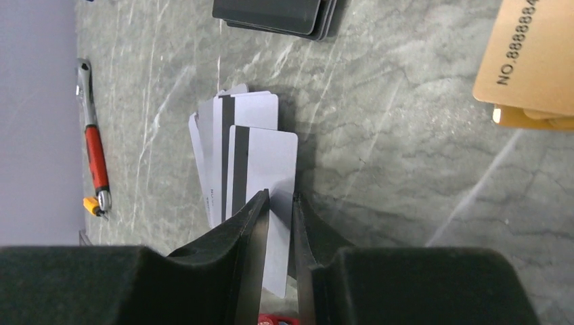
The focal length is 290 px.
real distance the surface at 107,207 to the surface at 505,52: 49.6 centimetres
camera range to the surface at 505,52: 8.2 centimetres
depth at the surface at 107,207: 43.4 centimetres
